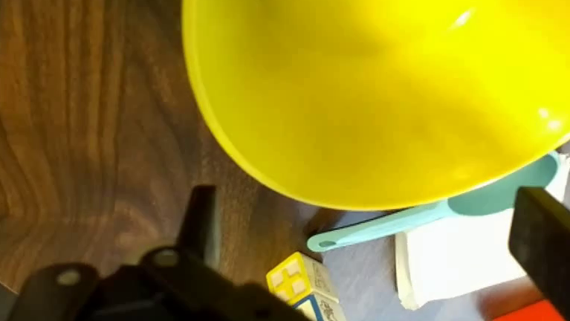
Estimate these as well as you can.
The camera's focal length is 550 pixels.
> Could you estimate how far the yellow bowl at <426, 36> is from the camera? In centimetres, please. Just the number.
24.2
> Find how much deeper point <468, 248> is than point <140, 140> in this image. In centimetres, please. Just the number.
13.7
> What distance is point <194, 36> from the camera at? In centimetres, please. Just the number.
13.6
